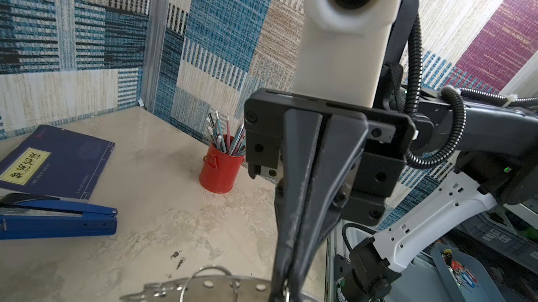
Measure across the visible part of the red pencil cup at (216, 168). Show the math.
Actual size: about 8.4 cm
Endpoints: (203, 164), (236, 176)
Size in pixels = sqrt((236 - 203)^2 + (176 - 164)^2) = 35 px
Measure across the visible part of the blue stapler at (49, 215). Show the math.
Actual size: about 6.2 cm
Endpoints: (49, 196), (50, 237)
Size in pixels = sqrt((50 - 49)^2 + (237 - 196)^2) = 41 px
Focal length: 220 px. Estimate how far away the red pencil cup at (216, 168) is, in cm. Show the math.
Depth = focal length * actual size / size in pixels = 220 * 8.4 / 35 = 52.8 cm
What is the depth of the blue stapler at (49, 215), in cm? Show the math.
Depth = focal length * actual size / size in pixels = 220 * 6.2 / 41 = 33.3 cm
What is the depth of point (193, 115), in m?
0.760
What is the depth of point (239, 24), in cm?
61.0
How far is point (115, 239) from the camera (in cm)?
37.6
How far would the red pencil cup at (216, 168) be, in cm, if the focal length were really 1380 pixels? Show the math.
Depth = focal length * actual size / size in pixels = 1380 * 8.4 / 35 = 331.2 cm
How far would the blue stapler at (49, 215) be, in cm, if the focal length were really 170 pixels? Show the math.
Depth = focal length * actual size / size in pixels = 170 * 6.2 / 41 = 25.7 cm
